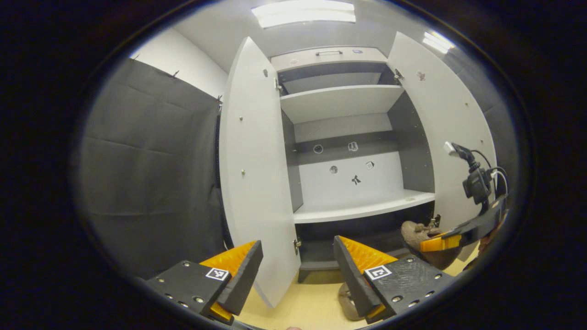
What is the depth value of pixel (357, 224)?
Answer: 57.8 centimeters or so.
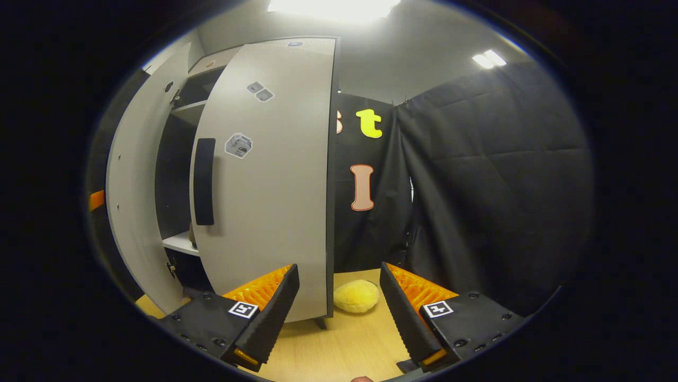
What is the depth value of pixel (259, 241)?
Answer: 25.3 centimeters or so.
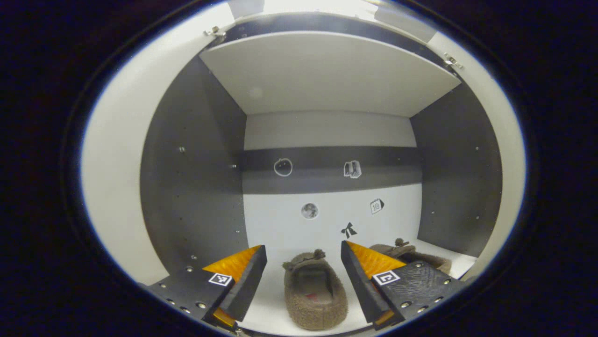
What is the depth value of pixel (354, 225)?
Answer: 33.6 centimeters or so.
